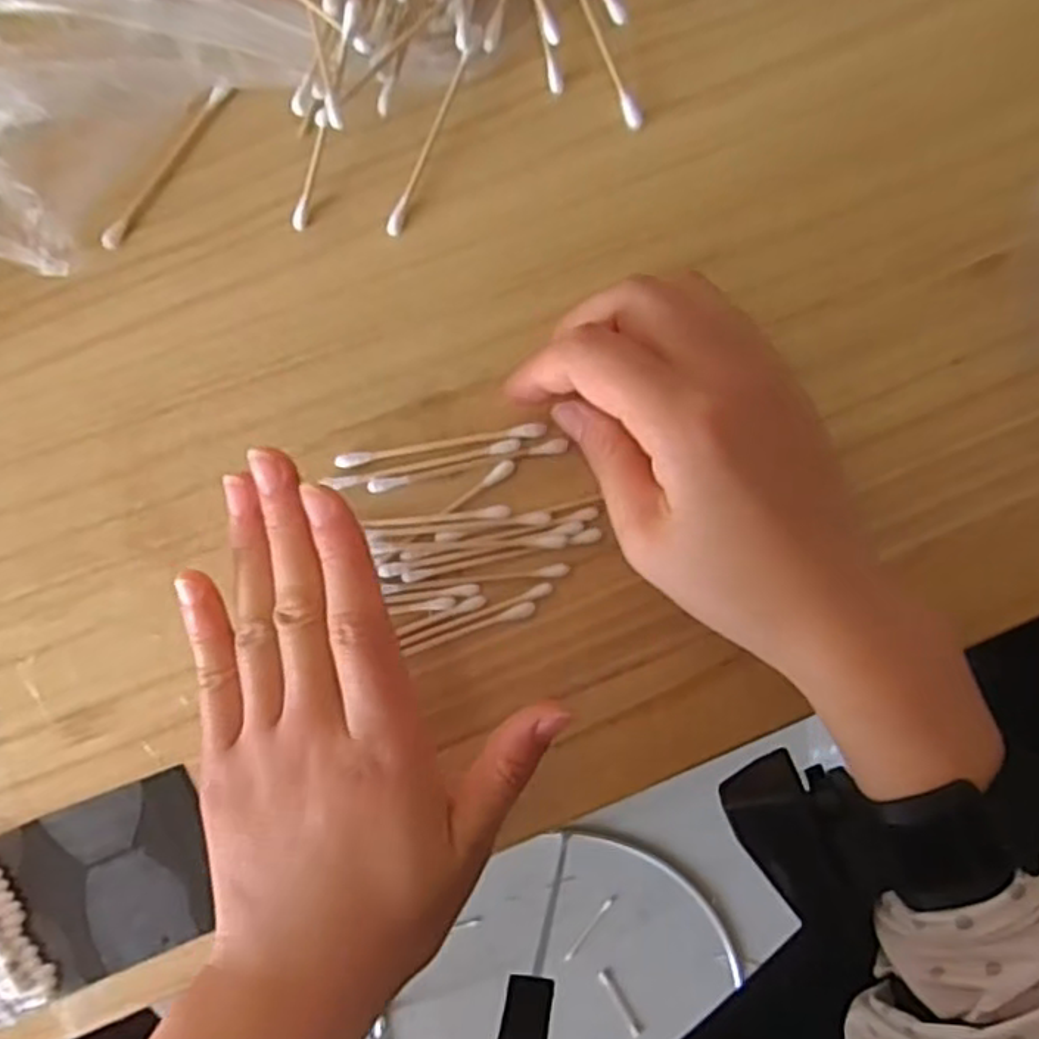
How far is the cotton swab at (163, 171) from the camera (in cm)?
30.5
